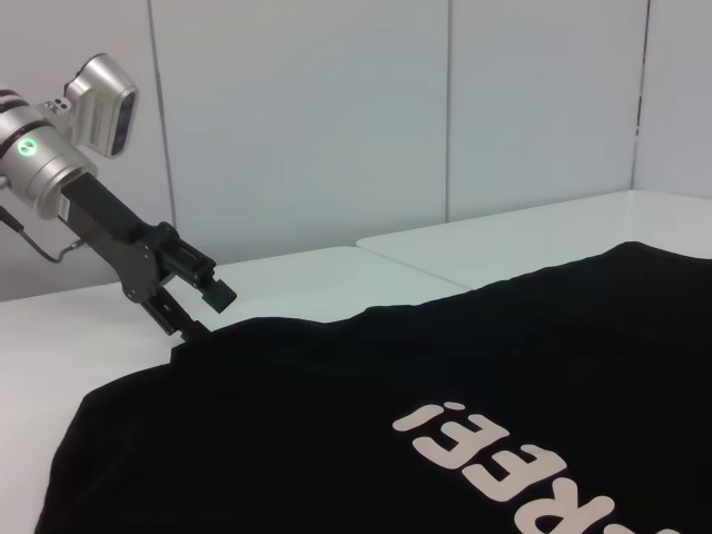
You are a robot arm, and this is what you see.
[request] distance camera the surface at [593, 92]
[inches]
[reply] 43.2
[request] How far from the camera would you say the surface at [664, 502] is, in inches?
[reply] 13.5
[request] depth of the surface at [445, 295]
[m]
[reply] 0.679
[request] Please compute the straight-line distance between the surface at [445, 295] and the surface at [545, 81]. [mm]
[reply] 522
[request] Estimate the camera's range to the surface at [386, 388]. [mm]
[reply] 469
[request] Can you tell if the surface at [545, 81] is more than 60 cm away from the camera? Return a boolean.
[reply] true
